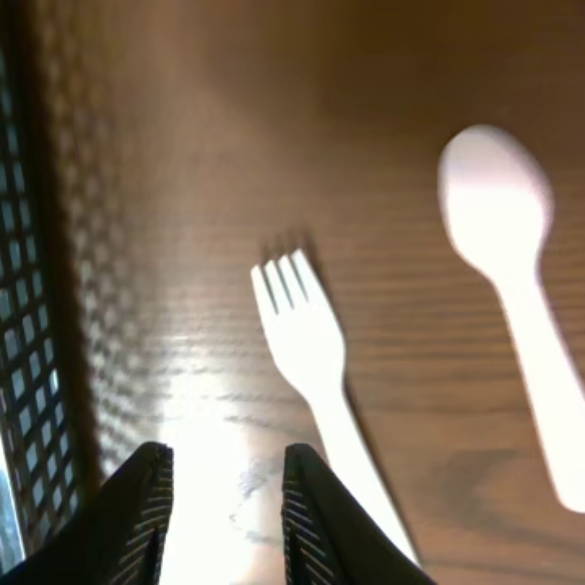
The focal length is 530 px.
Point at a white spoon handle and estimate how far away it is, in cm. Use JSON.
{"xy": [577, 454], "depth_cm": 21.2}
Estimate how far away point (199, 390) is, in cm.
21.5
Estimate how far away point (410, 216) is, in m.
0.196
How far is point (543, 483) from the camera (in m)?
0.216
